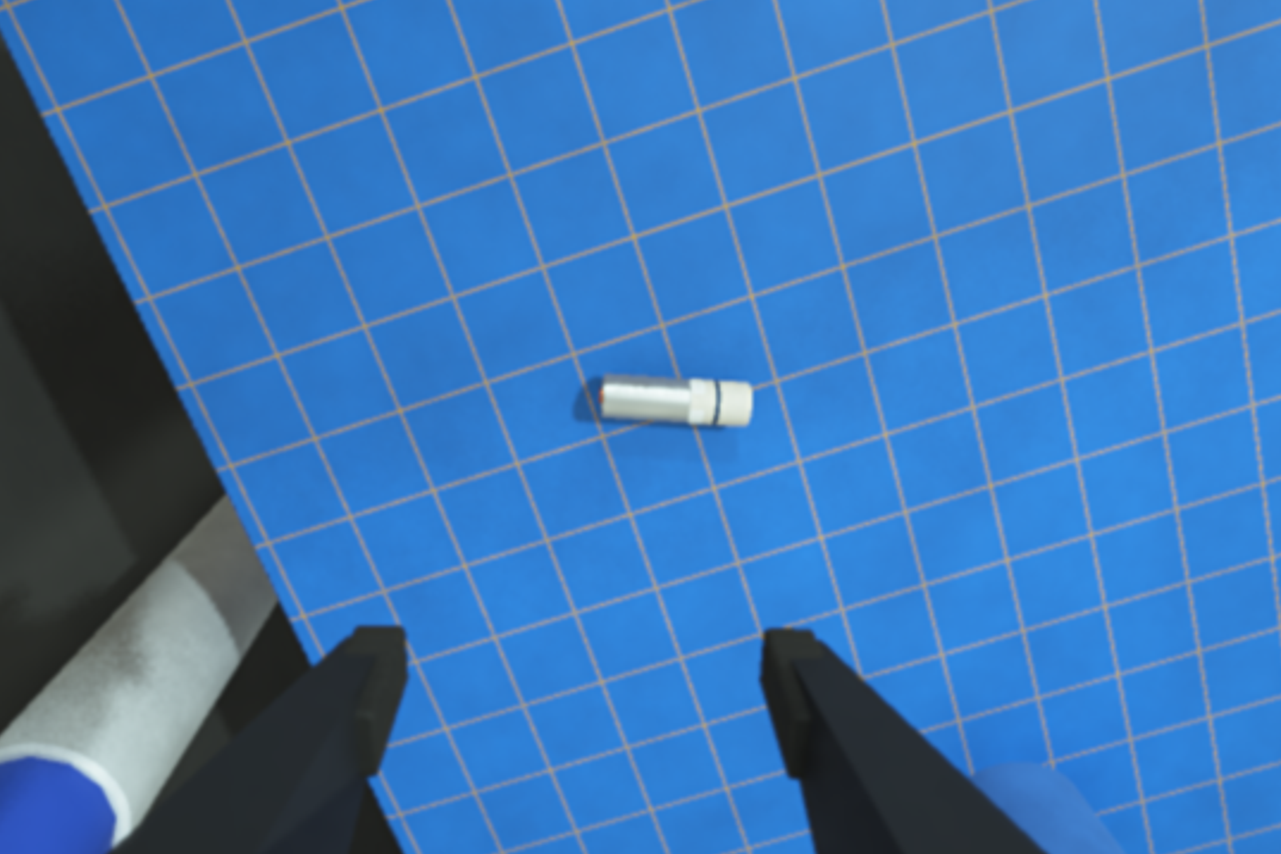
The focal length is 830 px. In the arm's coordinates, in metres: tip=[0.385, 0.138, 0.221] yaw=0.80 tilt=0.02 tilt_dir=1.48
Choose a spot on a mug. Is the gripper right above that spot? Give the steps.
Mug: at (1079, 838)
Going straight down, the gripper lands at: (578, 276)
Offset right in the image ≈ 0.255 m
Offset up in the image ≈ -0.279 m
Image right, in the arm's axes = (cos(yaw), sin(yaw)) = (cos(0.80), sin(0.80)) = (0.697, 0.717)
Image up, in the arm's axes = (-sin(yaw), cos(yaw)) = (-0.717, 0.697)
Move = offset right × image right + offset up × image up = 0.255 × (0.697, 0.717) + (-0.279) × (-0.717, 0.697) = (0.378, -0.012) m
New position = tip + move = (0.385, 0.138) + (0.378, -0.012) = (0.763, 0.126) m
Length of the move = √(0.378² + (-0.012)²) = 0.378 m
Lined up (within 0.02 m)? 0.378 ≥ 0.02, so no
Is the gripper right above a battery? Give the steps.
Battery: at (676, 399)
Going straight down, the gripper lands at: (578, 276)
Offset right in the image ≈ 0.046 m
Offset up in the image ≈ -0.054 m
Image right, in the arm's axes = (cos(yaw), sin(yaw)) = (cos(0.80), sin(0.80)) = (0.697, 0.717)
Image up, in the arm's axes = (-sin(yaw), cos(yaw)) = (-0.717, 0.697)
Move = offset right × image right + offset up × image up = 0.046 × (0.697, 0.717) + (-0.054) × (-0.717, 0.697) = (0.071, -0.005) m
New position = tip + move = (0.385, 0.138) + (0.071, -0.005) = (0.456, 0.133) m
Length of the move = √(0.071² + (-0.005)²) = 0.071 m
Lined up (within 0.02 m)? 0.071 ≥ 0.02, so no
